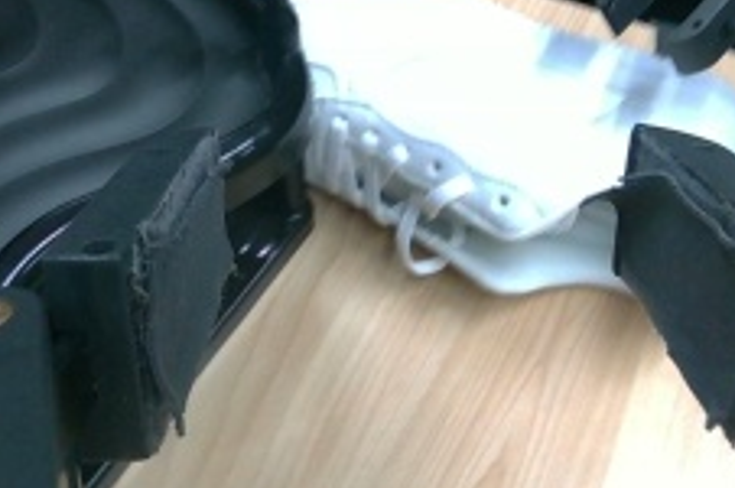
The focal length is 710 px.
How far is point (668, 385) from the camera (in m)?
0.304
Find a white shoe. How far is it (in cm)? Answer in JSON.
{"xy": [476, 105], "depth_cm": 28.9}
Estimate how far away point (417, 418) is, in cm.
28.9
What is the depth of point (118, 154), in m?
0.243
